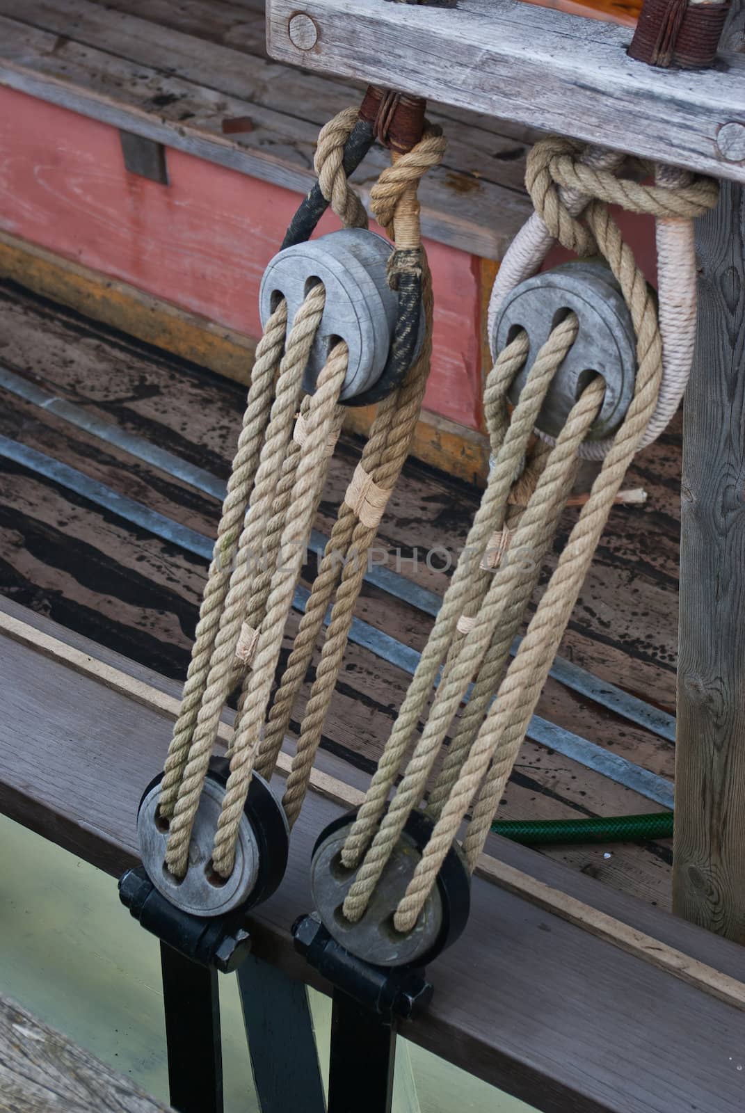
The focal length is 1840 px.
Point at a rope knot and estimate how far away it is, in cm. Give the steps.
Position in the image: (604, 189)
Opposite edges: (526, 183), (715, 203)
Apparent size = √((715 - 526)² + (203 - 183)²) = 190 px
Physical size ≈ 17.8 cm
Distance = focal length · physical size / apparent size = 1840 · 17.8 / 190 = 172.4 cm
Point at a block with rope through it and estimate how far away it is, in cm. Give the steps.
Position in the image: (588, 344)
Opposite edges: (552, 268), (602, 437)
Apparent size = √((602 - 552)² + (437 - 268)²) = 176 px
Physical size ≈ 16.7 cm
Distance = focal length · physical size / apparent size = 1840 · 16.7 / 176 = 174.6 cm
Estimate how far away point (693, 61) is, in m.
1.64
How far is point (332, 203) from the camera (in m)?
1.88
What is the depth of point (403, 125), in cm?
180.9
